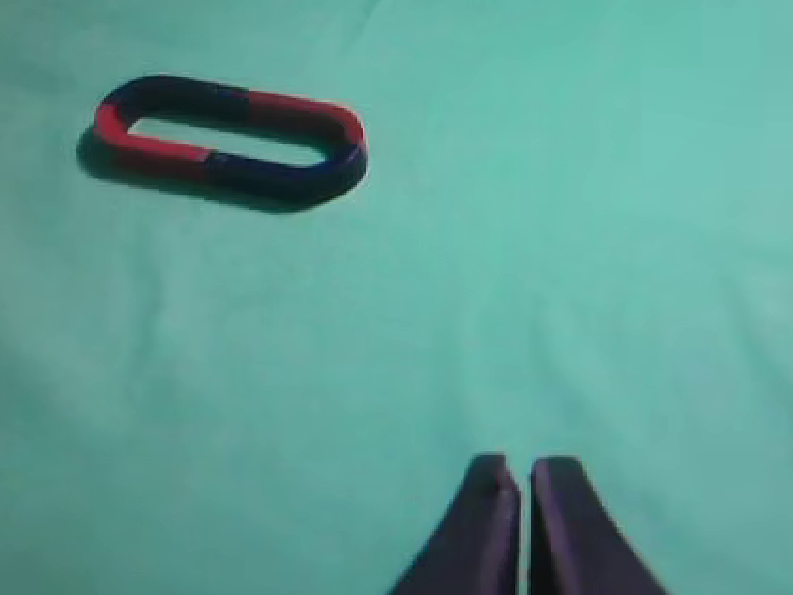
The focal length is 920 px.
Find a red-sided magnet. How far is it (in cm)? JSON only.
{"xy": [144, 148], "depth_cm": 54.1}
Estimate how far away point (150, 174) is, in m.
0.553
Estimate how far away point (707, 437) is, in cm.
43.4
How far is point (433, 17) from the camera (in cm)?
63.8
